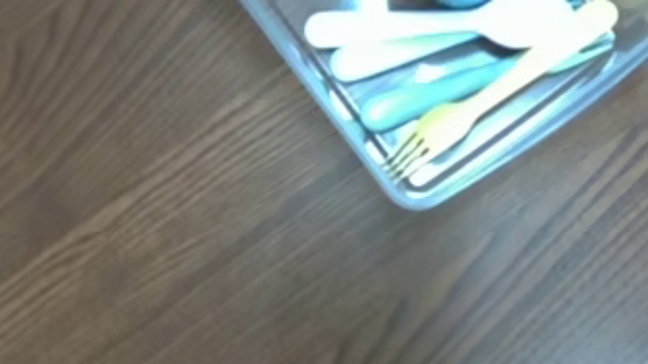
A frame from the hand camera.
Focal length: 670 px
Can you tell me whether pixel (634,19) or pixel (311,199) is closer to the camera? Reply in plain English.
Of pixel (634,19) and pixel (311,199), the lower depth value goes to pixel (634,19).
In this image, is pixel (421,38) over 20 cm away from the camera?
yes
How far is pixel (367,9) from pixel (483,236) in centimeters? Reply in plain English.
The real-world distance between pixel (367,9) and pixel (483,236) is approximately 16.1 cm.
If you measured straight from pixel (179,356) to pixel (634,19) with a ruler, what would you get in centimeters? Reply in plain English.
Measured in 3D, the distance from pixel (179,356) to pixel (634,19) is 34.4 cm.
